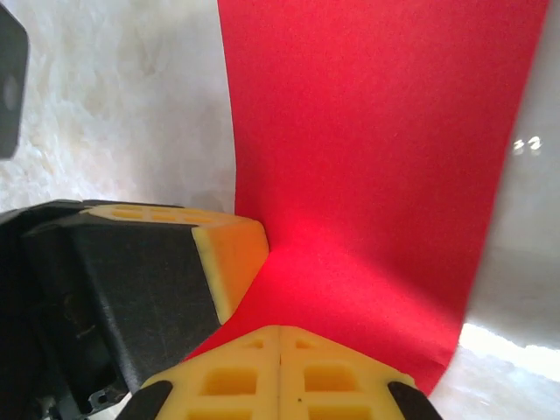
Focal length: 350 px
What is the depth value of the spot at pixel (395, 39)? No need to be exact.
Approximately 4 inches.
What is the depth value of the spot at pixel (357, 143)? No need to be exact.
Approximately 4 inches.
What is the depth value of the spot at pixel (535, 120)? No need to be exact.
Approximately 3 inches.
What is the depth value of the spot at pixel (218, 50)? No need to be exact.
Approximately 5 inches.
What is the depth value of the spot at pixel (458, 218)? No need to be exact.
Approximately 4 inches.
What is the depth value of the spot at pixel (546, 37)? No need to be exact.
Approximately 3 inches.
